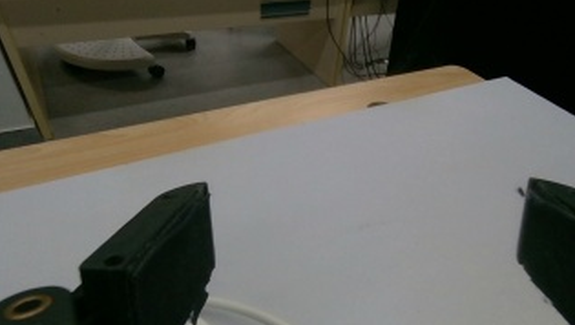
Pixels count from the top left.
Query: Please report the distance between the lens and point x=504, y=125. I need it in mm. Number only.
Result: 521
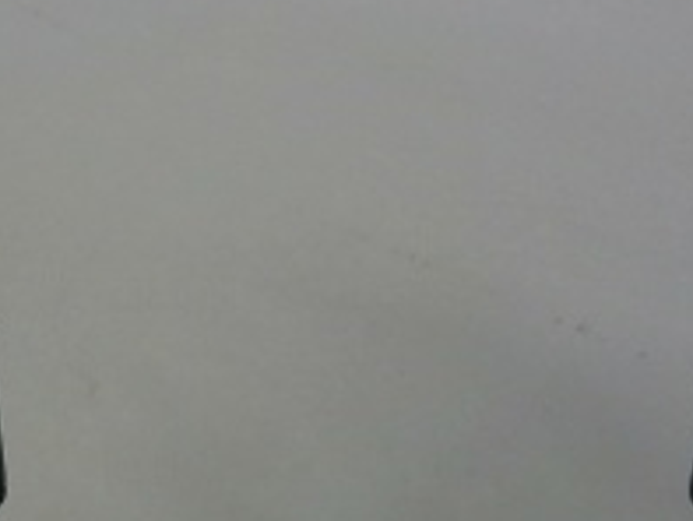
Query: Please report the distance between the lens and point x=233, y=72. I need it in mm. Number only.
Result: 275
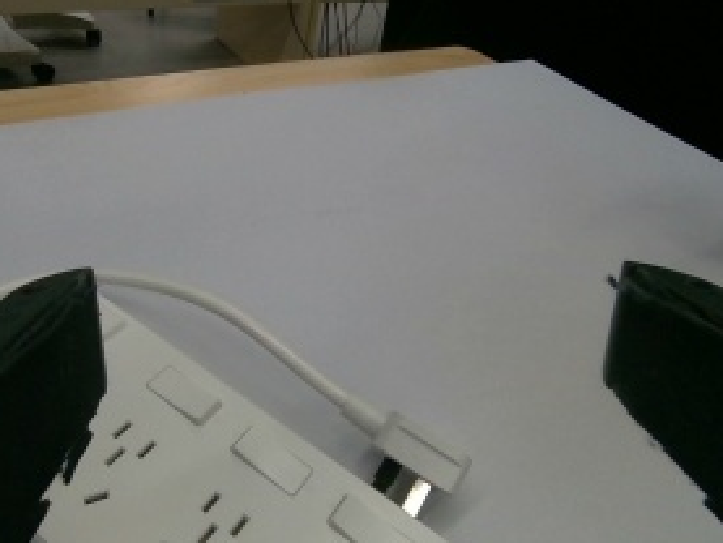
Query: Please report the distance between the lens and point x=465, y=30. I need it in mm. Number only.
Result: 1311
